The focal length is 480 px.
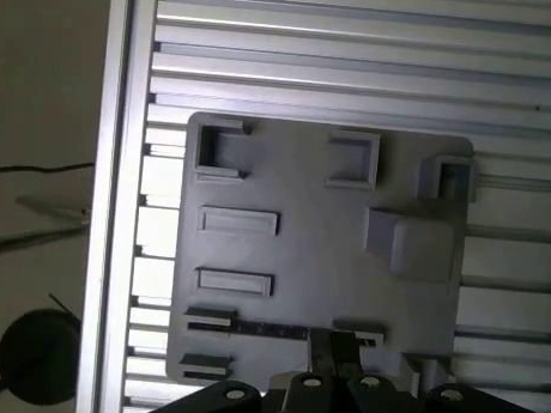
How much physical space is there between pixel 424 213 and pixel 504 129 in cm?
9.0

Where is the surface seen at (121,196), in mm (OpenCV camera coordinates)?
(-119, -7, 370)

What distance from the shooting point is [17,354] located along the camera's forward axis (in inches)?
45.78

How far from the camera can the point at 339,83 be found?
0.360 m

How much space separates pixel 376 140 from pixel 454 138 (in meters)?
0.077

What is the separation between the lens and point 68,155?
1.176 meters

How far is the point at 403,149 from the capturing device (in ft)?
1.153

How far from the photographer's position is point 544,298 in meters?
0.358

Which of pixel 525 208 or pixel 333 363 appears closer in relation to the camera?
pixel 333 363

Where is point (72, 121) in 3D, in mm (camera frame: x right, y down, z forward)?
(-498, -209, 1174)

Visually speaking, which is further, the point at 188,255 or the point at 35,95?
the point at 35,95

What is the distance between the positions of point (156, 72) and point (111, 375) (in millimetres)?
238

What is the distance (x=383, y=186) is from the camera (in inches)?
13.87

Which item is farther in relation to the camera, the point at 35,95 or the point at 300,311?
the point at 35,95

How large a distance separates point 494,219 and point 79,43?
3.668 feet

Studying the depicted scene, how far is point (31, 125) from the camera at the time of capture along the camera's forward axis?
1.180 metres

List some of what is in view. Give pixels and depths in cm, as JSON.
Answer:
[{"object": "grey holder plate", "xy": [318, 212], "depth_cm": 35.4}]

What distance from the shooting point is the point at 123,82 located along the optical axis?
0.370m
